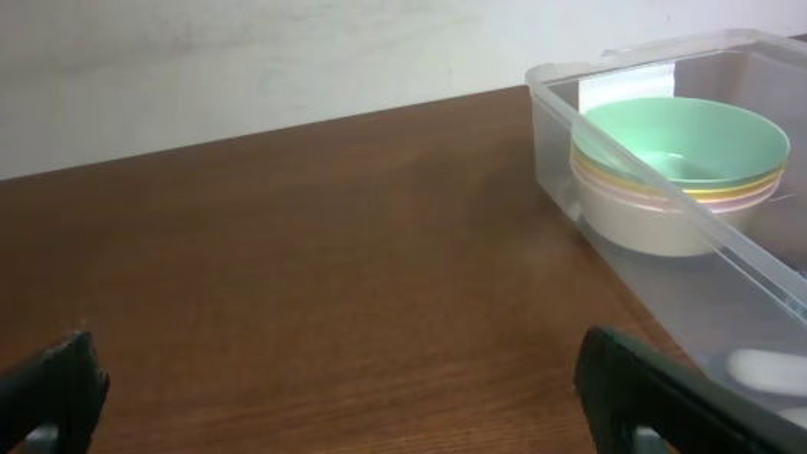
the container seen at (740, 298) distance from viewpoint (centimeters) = 20.8
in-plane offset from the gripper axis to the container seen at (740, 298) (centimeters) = right by 16.7, down by 6.4
